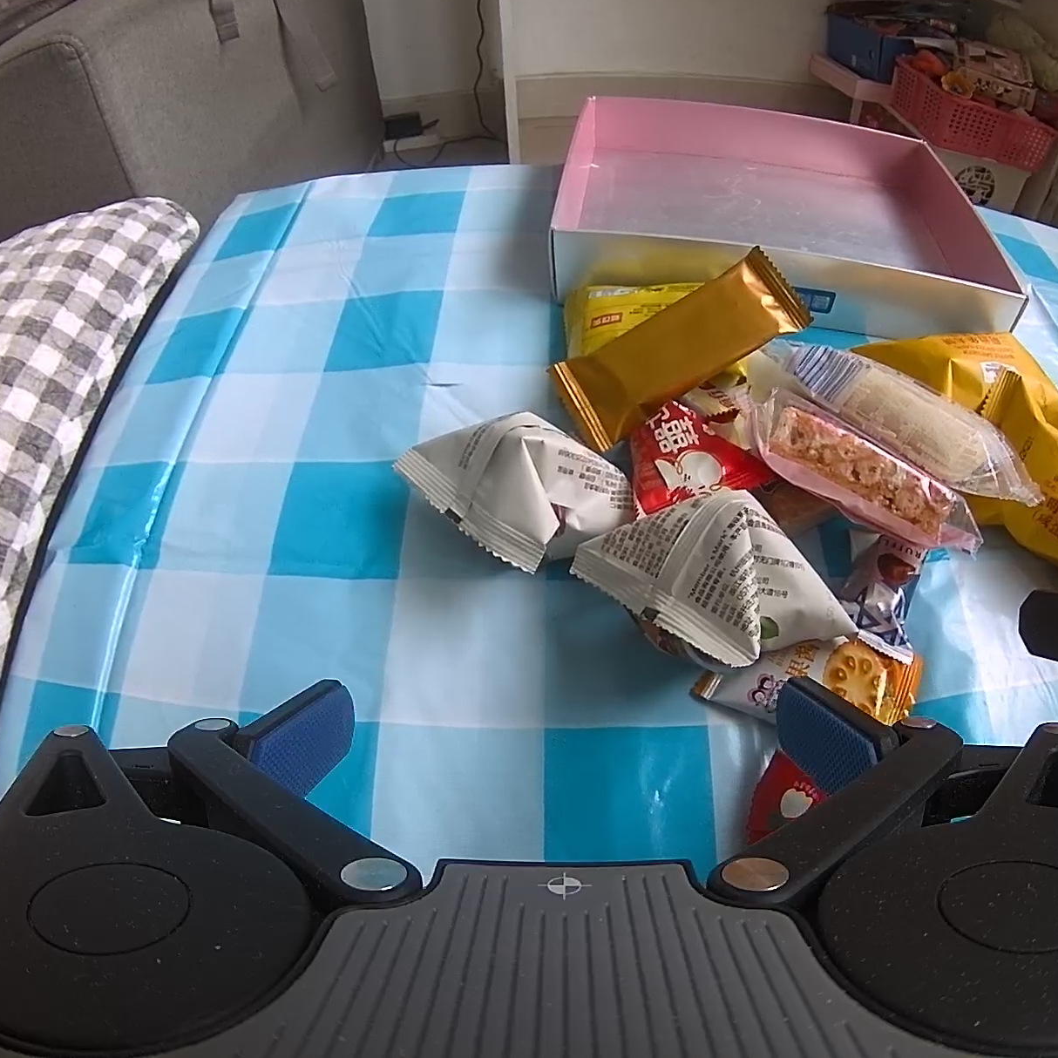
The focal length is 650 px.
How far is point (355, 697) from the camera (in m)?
0.215
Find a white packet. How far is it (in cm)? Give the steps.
Location: (524, 489)
Edge pixels: (475, 539), (560, 431)
Size in the image = √((560 − 475)² + (539 − 431)²) = 137 px
Physical size ≈ 4.6 cm
Depth = focal length × physical size ÷ size in the image = 650 × 4.6 ÷ 137 = 21.8 cm
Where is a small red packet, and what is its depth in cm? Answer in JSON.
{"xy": [679, 457], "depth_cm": 22.4}
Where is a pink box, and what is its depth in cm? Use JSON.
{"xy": [669, 190], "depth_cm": 38.0}
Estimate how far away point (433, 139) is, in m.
1.053
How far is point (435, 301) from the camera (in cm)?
32.2
